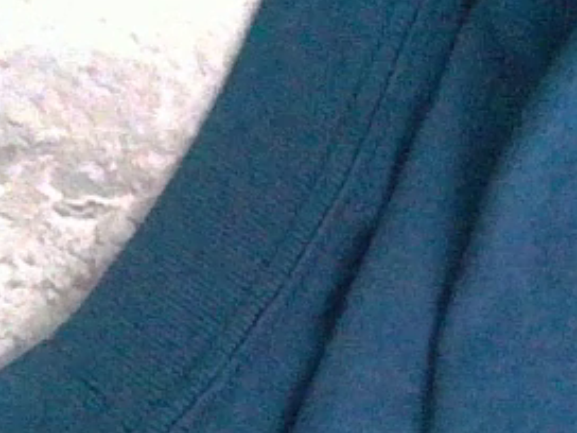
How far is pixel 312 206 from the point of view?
0.434ft

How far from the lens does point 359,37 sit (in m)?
0.133

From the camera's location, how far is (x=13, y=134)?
124 millimetres

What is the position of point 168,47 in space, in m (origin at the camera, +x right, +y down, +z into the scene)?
(-0.018, -0.024, 0.128)

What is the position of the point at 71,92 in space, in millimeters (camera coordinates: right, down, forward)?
(-31, -18, 125)

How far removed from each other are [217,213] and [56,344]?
0.031 m

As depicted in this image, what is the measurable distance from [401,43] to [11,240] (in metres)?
0.067

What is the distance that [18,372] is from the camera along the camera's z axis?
125 millimetres

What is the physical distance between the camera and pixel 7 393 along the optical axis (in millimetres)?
125

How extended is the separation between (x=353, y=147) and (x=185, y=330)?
0.127 ft

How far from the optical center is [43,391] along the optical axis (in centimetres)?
12.5

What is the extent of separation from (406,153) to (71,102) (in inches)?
2.03

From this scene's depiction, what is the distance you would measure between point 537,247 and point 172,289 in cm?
6.0

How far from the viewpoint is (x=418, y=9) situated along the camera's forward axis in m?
0.134

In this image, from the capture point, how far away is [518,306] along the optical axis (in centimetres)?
13.8

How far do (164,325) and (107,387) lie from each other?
0.013 metres

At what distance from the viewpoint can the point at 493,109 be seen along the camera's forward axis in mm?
136

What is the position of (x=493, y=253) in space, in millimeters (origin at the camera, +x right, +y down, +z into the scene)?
(33, 6, 135)
